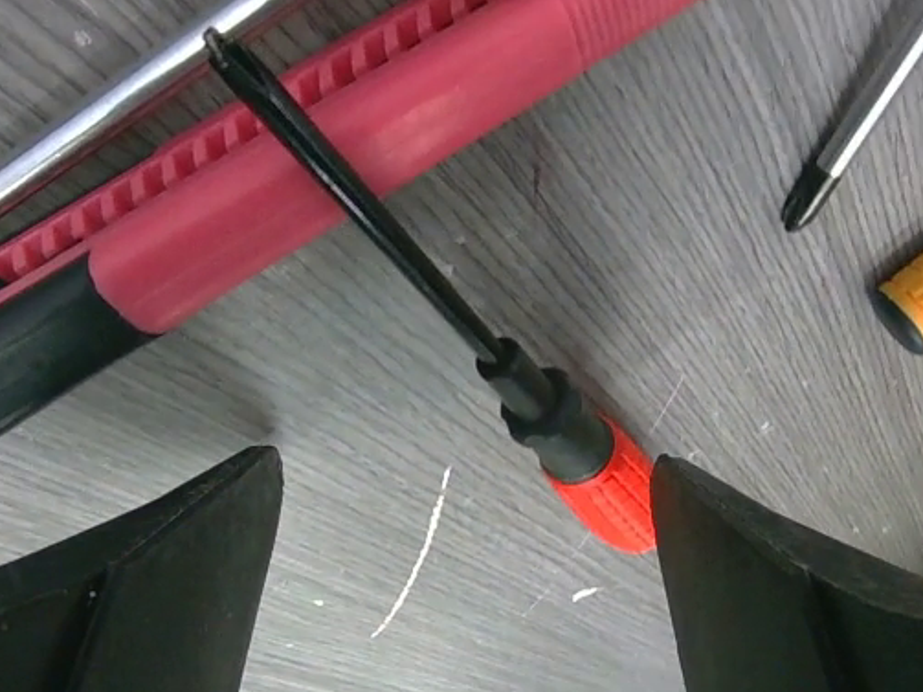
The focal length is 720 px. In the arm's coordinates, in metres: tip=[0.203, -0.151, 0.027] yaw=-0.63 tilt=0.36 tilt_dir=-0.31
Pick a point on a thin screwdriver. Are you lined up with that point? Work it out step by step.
Thin screwdriver: at (593, 463)
Going straight down, the gripper lands at: (439, 413)
Gap right in the picture ≈ 0.025 m
Gap up in the picture ≈ 0.002 m
Picture right, in the arm's axes = (cos(yaw), sin(yaw)) = (cos(-0.63), sin(-0.63)) = (0.808, -0.589)
Picture up, in the arm's axes = (-sin(yaw), cos(yaw)) = (0.589, 0.808)
Move = gap right · picture right + gap up · picture up = 0.025 · (0.808, -0.589) + 0.002 · (0.589, 0.808) = (0.021, -0.013) m
New position = tip + move = (0.203, -0.151) + (0.021, -0.013) = (0.224, -0.164) m
Distance to move = √(0.021² + (-0.013)²) = 0.025 m
Lined up (within 0.02 m)? 0.025 ≥ 0.02, so no
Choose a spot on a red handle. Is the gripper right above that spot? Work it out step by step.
Red handle: at (610, 502)
Going straight down, the gripper lands at: (439, 413)
Gap right in the picture ≈ 0.032 m
Gap up in the picture ≈ -0.014 m
Picture right, in the arm's axes = (cos(yaw), sin(yaw)) = (cos(-0.63), sin(-0.63)) = (0.808, -0.589)
Picture up, in the arm's axes = (-sin(yaw), cos(yaw)) = (0.589, 0.808)
Move = gap right · picture right + gap up · picture up = 0.032 · (0.808, -0.589) + (-0.014) · (0.589, 0.808) = (0.018, -0.030) m
New position = tip + move = (0.203, -0.151) + (0.018, -0.030) = (0.221, -0.181) m
Distance to move = √(0.018² + (-0.030)²) = 0.035 m
Lined up (within 0.02 m)? 0.035 ≥ 0.02, so no
